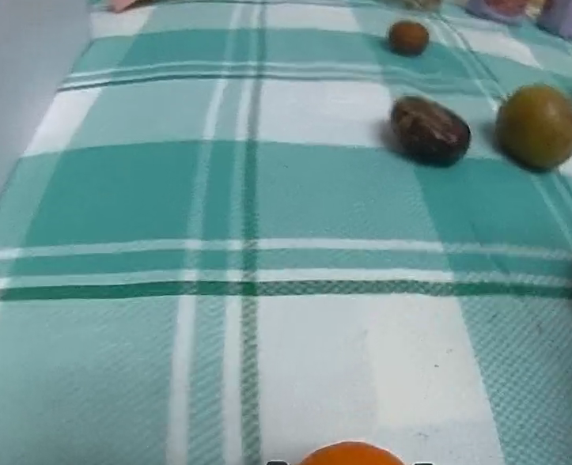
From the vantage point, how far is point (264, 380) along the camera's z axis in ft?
0.494

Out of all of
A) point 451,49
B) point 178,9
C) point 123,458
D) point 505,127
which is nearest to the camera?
point 123,458

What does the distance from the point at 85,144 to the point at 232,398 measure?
0.561 ft

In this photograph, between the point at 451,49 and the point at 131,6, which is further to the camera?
the point at 131,6

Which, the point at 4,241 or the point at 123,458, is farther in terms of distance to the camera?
the point at 4,241

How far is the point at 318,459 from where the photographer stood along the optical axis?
0.330ft

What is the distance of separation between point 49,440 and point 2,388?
0.029 m

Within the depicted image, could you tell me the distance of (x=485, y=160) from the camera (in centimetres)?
25.3

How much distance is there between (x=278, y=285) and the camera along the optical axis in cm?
18.0

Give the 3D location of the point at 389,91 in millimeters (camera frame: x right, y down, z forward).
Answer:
(63, -93, 302)

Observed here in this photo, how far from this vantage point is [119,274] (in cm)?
18.1

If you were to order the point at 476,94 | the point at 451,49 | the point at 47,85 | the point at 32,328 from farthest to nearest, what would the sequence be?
the point at 451,49, the point at 476,94, the point at 47,85, the point at 32,328

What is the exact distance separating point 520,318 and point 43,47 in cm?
29.9

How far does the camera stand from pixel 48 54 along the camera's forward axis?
27.4 centimetres

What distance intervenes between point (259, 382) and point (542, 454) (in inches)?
3.83

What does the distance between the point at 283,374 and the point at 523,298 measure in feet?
0.339

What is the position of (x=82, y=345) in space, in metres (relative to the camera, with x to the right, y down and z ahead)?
(-0.072, 0.036, 0.157)

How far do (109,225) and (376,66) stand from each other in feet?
0.718

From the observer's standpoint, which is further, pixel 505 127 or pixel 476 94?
pixel 476 94

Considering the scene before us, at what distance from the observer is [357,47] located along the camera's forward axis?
1.163ft

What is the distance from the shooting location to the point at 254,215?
20.7 cm

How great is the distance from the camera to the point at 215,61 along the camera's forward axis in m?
0.325

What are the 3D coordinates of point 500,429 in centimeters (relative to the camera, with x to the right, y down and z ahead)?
(7.0, 6.2, 13.9)
